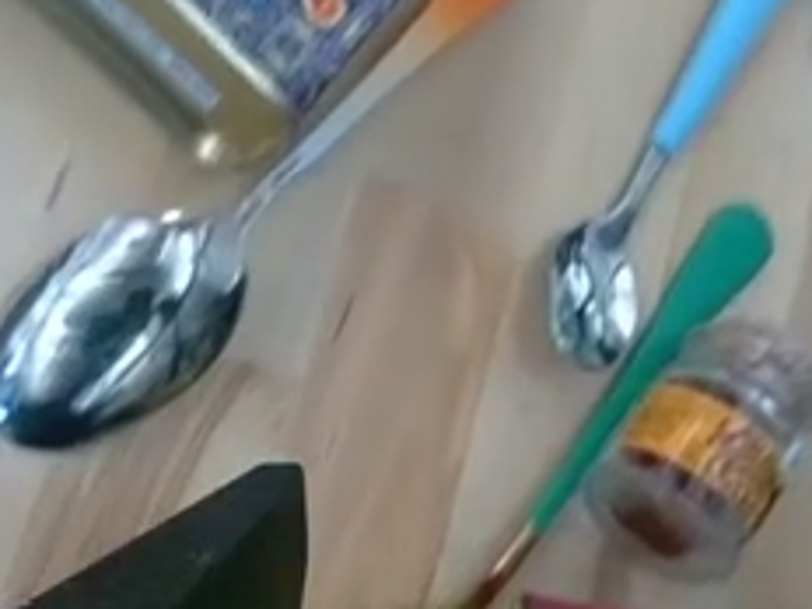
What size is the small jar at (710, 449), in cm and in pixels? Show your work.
Real span ≈ 5.9 cm
Opposite edges: (642, 545), (788, 340)
Span in the image = √((788 - 642)² + (545 - 340)²) = 252 px
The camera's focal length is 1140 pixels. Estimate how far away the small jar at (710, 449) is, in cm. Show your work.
Distance from the camera = focal length × real span / span in the image = 1140 × 5.9 / 252 = 26.7 cm
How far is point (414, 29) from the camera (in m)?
0.252
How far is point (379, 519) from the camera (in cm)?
24.8
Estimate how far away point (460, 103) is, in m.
0.267
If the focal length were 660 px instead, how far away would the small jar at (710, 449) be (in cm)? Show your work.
Distance from the camera = focal length × real span / span in the image = 660 × 5.9 / 252 = 15.5 cm
